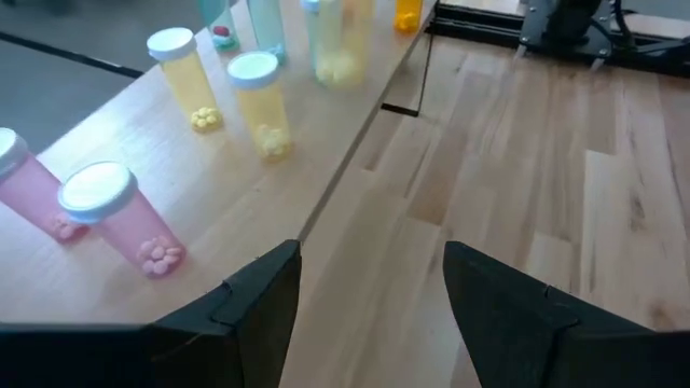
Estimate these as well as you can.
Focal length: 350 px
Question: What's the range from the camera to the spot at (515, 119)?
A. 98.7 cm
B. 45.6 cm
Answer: B. 45.6 cm

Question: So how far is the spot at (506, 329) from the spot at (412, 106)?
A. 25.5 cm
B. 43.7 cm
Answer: B. 43.7 cm

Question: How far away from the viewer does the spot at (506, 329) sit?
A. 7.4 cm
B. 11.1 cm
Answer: A. 7.4 cm

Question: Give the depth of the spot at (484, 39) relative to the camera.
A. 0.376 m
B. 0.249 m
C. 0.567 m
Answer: C. 0.567 m

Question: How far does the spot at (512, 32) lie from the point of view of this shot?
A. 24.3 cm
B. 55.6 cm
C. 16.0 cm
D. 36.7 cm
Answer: B. 55.6 cm

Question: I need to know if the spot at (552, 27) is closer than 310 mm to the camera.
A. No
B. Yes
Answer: A. No

